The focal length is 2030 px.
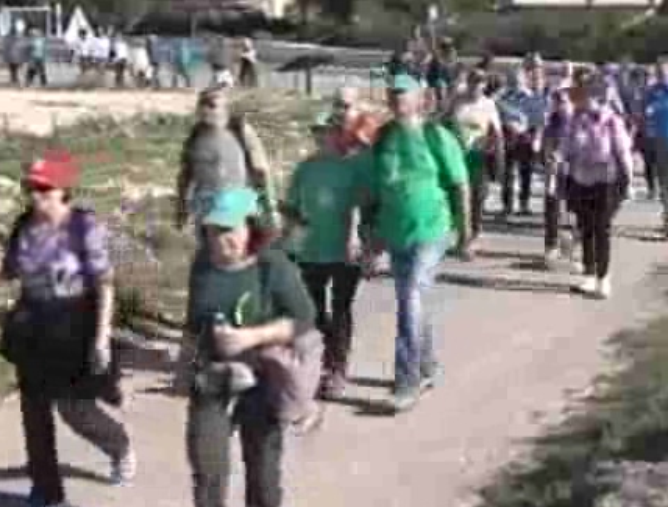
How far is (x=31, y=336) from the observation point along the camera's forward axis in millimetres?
7871

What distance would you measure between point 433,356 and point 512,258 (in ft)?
18.5

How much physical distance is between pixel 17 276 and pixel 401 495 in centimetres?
178

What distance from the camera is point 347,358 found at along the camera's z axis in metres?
10.3

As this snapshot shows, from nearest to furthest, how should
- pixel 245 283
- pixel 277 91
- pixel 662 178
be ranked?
pixel 245 283 < pixel 662 178 < pixel 277 91

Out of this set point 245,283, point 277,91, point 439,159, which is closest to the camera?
point 245,283

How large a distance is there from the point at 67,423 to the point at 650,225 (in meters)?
10.9

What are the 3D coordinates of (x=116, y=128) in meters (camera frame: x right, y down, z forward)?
(-3.14, -1.80, 29.28)

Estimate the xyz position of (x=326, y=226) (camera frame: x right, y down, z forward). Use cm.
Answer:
(-3, -13, 981)

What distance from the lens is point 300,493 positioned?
27.1 ft

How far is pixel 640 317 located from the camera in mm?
12853

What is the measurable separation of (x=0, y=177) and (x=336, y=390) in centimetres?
976

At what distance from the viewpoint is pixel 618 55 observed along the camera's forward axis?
60.8m

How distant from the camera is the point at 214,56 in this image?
4873 centimetres

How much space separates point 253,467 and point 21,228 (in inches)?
54.4

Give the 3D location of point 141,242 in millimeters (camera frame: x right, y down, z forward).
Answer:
(-1582, -90, 16673)

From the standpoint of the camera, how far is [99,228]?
7920 mm

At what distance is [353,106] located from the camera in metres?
9.99

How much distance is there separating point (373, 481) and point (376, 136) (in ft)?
6.81

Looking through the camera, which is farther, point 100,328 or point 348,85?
point 348,85

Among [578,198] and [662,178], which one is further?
[662,178]

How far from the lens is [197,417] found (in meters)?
7.17

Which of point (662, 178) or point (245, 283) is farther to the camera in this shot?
point (662, 178)
